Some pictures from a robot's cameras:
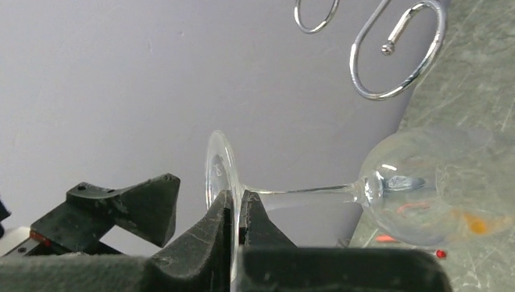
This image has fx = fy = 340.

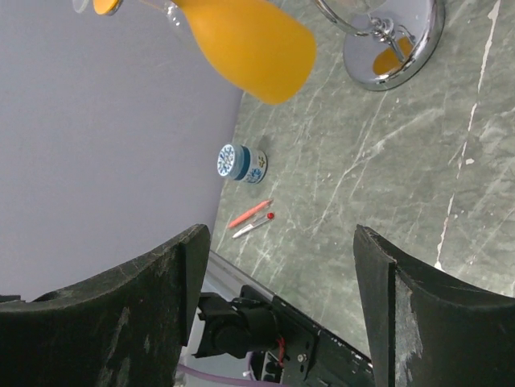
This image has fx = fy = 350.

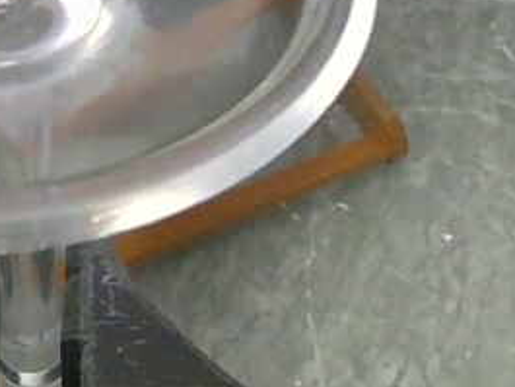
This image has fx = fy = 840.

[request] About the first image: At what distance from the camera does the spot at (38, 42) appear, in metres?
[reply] Around 0.486m.
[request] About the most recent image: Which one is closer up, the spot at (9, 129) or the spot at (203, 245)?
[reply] The closer one is the spot at (9, 129).
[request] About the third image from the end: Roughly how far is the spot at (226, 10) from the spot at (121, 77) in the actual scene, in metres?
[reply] Around 0.193m, point to point.
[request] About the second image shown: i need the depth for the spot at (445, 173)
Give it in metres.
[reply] Estimated at 0.368m.
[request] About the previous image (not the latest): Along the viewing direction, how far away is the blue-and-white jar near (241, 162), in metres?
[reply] 0.621m, roughly.
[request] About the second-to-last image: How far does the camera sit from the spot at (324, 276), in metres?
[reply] It's 0.499m away.
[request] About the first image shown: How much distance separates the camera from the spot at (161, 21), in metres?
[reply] It's 0.514m away.
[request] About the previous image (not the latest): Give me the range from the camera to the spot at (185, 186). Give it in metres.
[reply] I'd say 0.759m.
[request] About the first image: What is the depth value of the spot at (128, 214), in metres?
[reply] 0.279m or so.
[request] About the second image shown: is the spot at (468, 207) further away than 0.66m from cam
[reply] No
